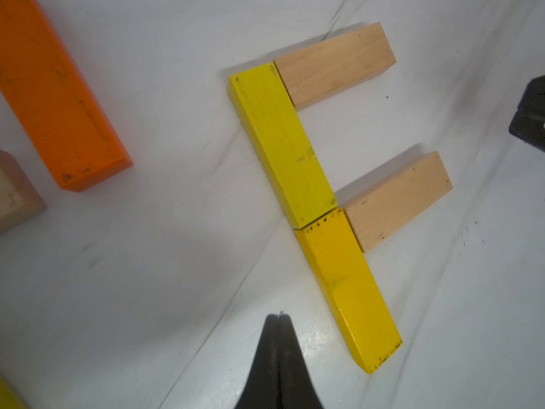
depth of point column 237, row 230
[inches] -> The camera is 5.2 in from point column 237, row 230.
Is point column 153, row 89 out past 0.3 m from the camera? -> No
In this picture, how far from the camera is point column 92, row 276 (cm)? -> 11.3 cm from the camera.
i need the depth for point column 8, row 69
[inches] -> Around 3.9 in.
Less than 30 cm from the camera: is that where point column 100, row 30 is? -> Yes
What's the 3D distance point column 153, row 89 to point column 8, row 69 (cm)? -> 5.5 cm
